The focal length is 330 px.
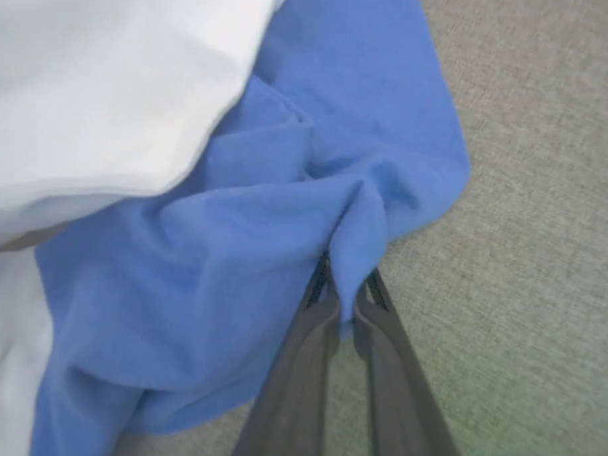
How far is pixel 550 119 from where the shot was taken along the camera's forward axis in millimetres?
115

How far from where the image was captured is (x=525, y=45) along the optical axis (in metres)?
0.13

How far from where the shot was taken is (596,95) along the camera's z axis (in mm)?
114

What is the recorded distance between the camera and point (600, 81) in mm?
115

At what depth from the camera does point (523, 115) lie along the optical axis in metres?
0.12

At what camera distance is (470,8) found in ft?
0.45

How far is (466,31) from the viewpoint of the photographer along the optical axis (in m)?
0.13

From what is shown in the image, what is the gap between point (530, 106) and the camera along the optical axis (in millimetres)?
118

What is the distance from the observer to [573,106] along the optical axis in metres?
0.12

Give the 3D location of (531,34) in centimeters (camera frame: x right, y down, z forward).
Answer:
(9.5, -8.1, 12.7)
